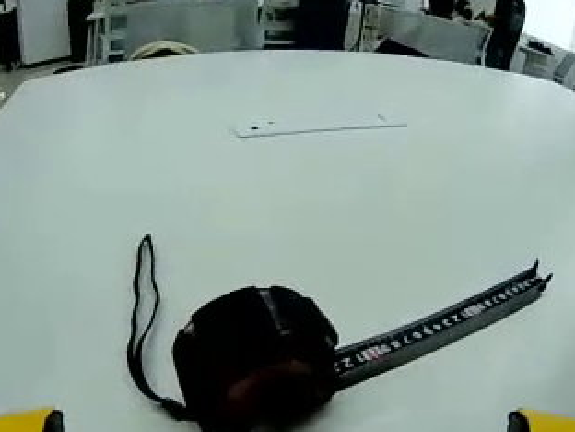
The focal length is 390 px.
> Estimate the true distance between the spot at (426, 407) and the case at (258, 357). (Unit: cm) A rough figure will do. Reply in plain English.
approx 13 centimetres
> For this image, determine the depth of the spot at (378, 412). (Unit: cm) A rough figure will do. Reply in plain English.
About 22 centimetres.
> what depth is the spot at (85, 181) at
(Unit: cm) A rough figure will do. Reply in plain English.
Depth: 42 centimetres.
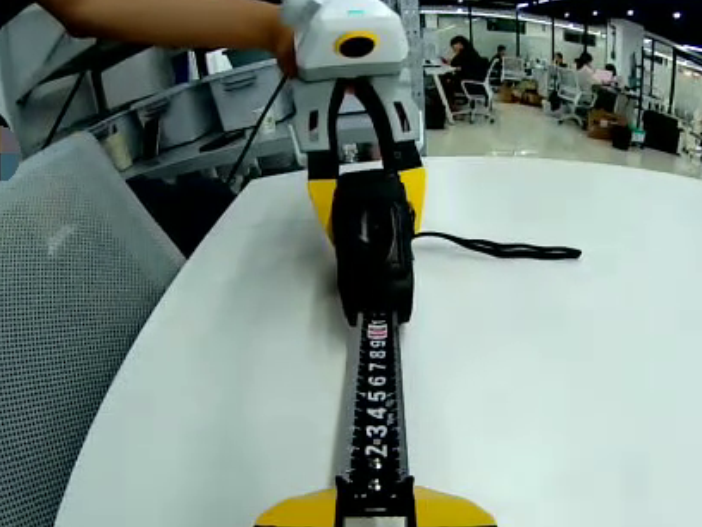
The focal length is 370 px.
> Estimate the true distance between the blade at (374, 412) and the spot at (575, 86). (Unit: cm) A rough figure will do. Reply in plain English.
approx 552 centimetres
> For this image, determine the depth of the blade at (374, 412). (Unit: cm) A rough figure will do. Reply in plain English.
About 14 centimetres.
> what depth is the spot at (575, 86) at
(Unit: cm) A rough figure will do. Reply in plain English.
Depth: 394 centimetres.
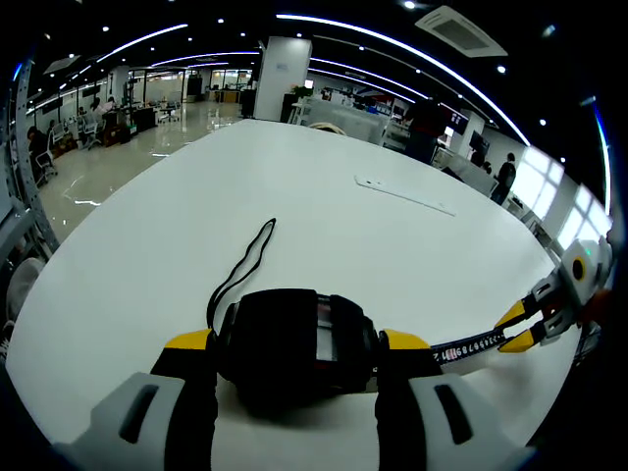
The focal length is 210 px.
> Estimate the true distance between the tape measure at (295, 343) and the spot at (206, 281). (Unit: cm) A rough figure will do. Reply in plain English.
approx 14 centimetres
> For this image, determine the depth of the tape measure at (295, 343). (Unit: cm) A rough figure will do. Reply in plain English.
About 7 centimetres.
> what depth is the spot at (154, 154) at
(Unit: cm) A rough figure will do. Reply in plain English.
Depth: 220 centimetres.
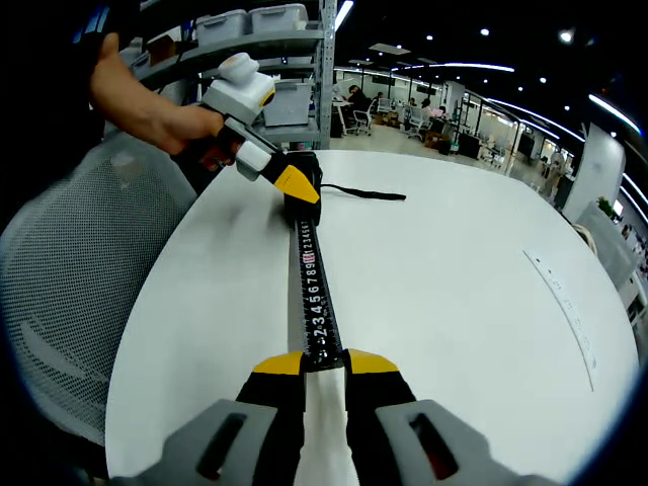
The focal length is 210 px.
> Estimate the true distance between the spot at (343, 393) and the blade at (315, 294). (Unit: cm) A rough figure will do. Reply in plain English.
approx 8 centimetres
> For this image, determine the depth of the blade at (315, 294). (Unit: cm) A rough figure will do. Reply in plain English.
About 15 centimetres.
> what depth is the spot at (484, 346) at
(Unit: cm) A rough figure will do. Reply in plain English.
Depth: 15 centimetres.
